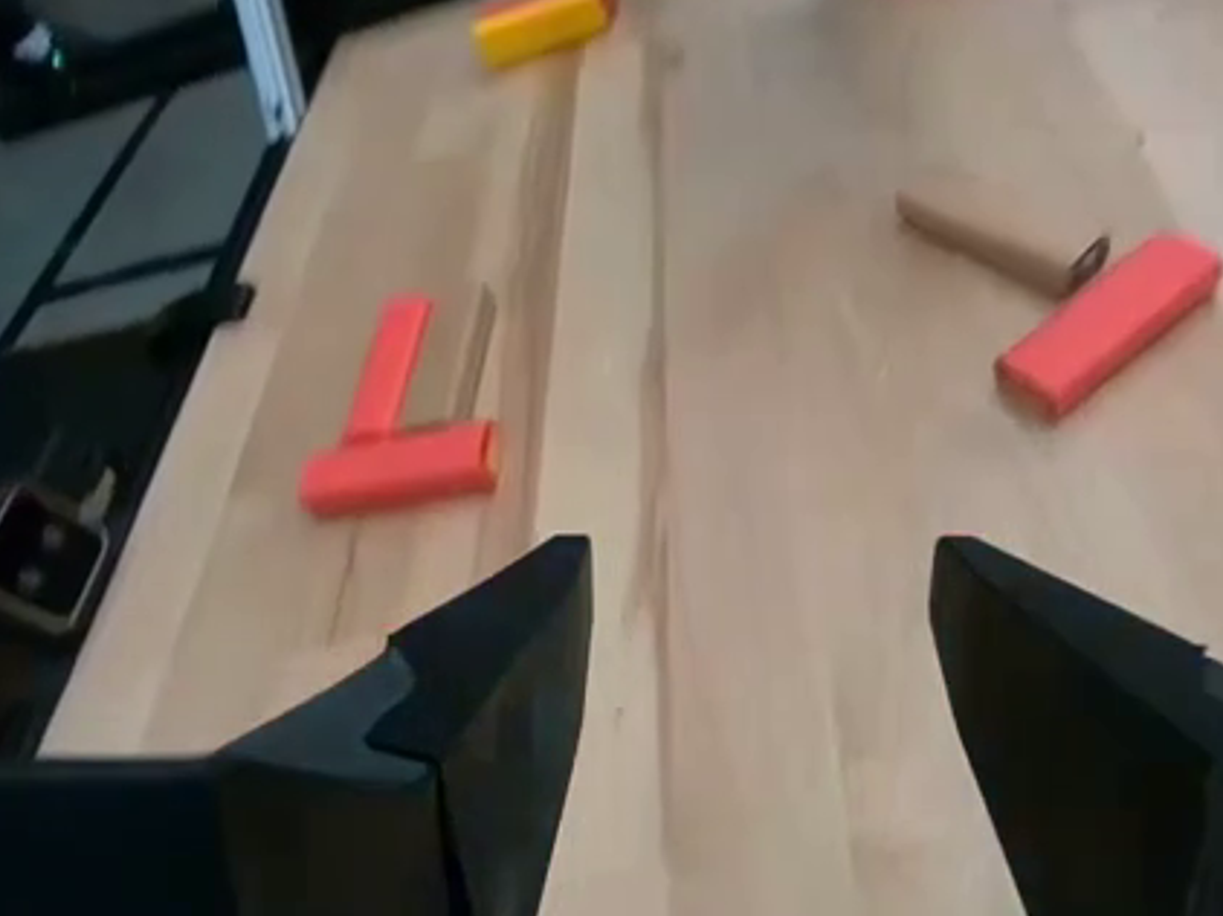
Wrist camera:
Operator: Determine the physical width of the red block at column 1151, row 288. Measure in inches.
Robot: 1.0 inches.
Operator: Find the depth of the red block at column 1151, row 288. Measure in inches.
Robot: 11.5 inches.
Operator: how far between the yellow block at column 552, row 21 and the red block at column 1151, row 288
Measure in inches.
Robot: 14.1 inches.
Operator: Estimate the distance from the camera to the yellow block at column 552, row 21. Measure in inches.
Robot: 20.2 inches.
